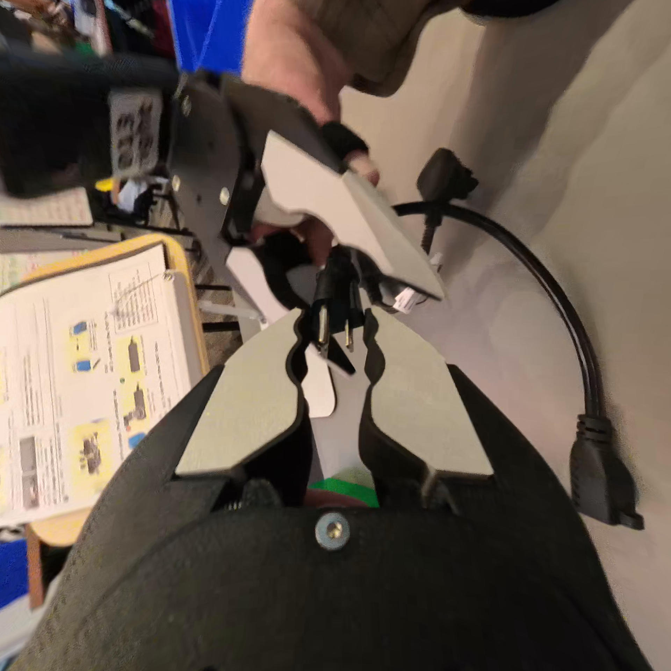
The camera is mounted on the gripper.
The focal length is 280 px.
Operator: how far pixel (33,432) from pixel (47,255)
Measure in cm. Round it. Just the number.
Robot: 131
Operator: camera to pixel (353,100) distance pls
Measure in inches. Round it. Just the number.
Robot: 13
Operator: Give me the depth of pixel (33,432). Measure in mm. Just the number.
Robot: 334
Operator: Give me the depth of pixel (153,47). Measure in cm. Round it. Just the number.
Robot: 245
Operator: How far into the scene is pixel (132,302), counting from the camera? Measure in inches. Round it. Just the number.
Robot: 14
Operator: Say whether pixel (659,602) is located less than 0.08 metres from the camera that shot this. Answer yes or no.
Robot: No
